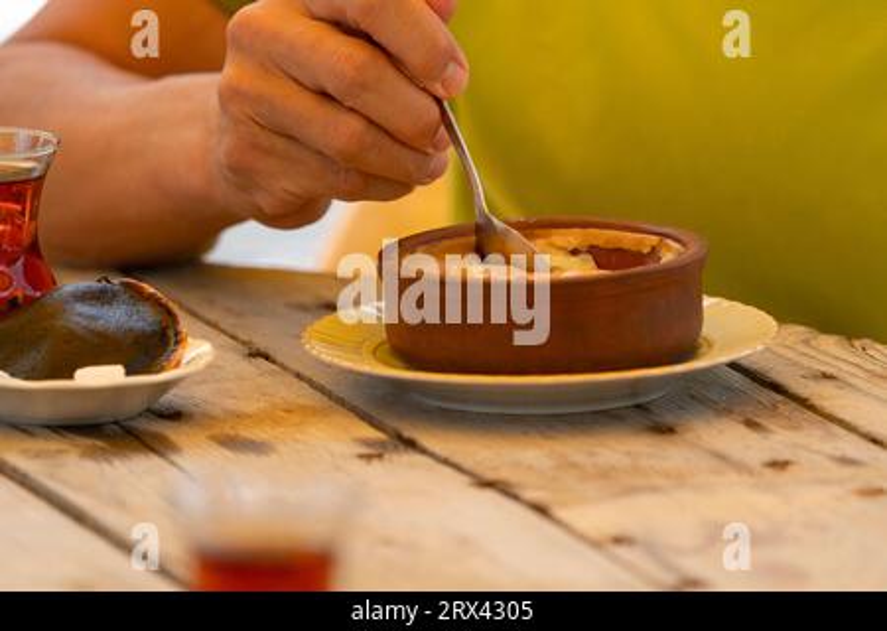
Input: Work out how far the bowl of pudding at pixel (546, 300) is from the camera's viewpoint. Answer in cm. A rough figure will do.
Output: 107 cm
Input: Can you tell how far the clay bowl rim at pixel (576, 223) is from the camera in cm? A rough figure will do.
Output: 117 cm
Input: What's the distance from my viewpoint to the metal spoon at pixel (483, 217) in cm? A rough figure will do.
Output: 115 cm
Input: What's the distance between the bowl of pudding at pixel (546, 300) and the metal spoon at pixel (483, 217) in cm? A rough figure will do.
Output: 9 cm
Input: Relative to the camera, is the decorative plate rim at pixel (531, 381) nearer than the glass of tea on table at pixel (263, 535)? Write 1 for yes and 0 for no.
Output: 0
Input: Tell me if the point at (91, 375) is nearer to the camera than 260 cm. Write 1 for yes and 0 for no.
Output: 1
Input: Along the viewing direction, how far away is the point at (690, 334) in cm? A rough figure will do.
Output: 111 cm
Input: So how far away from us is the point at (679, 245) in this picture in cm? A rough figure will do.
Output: 114 cm
